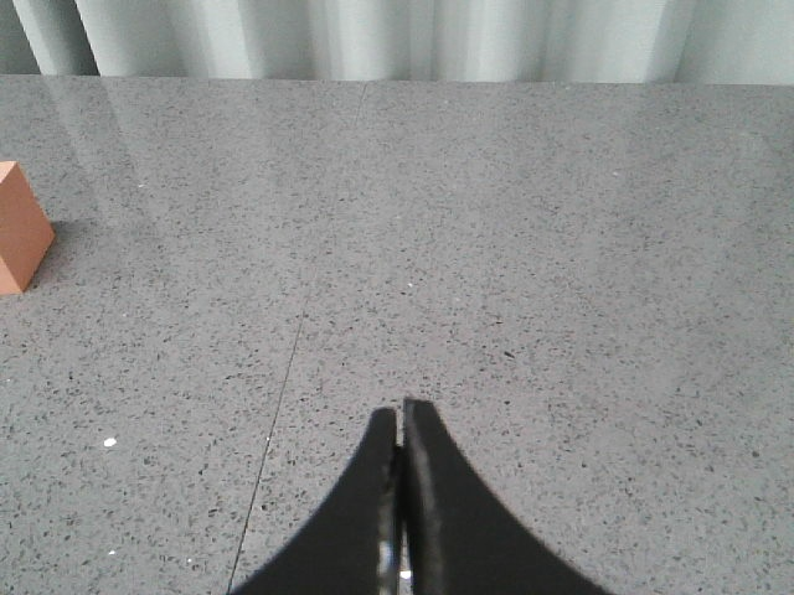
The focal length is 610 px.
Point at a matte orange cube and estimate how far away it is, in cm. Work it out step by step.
Location: (26, 229)
Opposite edges: (27, 181), (27, 286)
Size in the image = 286 - 181 = 105 px
Actual size ≈ 7.0 cm
Distance from the camera = focal length * actual size / size in the image = 610 * 7.0 / 105 = 40.7 cm
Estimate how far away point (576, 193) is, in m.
0.46
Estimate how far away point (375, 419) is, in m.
0.11
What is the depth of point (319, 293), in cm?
38.6
